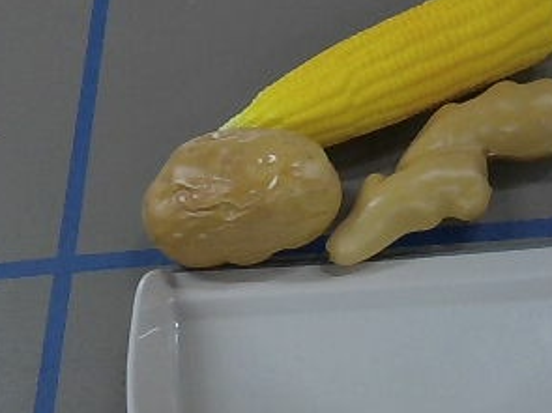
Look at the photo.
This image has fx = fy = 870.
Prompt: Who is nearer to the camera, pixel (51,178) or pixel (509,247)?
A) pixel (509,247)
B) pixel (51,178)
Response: A

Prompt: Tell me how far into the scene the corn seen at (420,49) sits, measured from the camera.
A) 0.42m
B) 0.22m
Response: A

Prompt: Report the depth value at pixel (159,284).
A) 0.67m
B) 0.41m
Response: B

